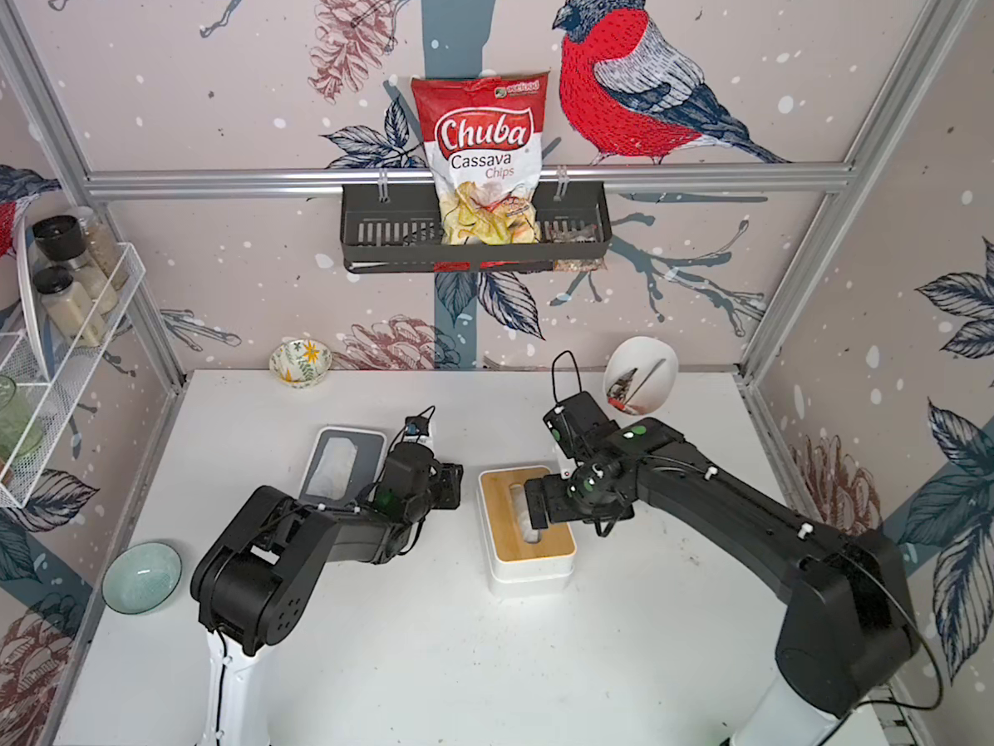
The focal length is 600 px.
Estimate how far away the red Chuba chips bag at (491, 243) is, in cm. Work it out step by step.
Real size ≈ 14.9 cm
Edges: (440, 244), (542, 242)
Size in the image = √((542 − 440)² + (244 − 242)²) = 102 px
Depth = focal length × real size ÷ size in the image = 600 × 14.9 ÷ 102 = 87.6 cm
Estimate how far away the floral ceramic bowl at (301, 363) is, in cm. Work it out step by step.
Real size ≈ 12.9 cm
Edges: (268, 363), (334, 363)
Size in the image = 334 − 268 = 66 px
Depth = focal length × real size ÷ size in the image = 600 × 12.9 ÷ 66 = 117.3 cm
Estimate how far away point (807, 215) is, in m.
1.032
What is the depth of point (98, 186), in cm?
93.3
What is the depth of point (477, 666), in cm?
85.3
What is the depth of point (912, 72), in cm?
81.7
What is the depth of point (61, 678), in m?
0.893
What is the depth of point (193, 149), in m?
0.924
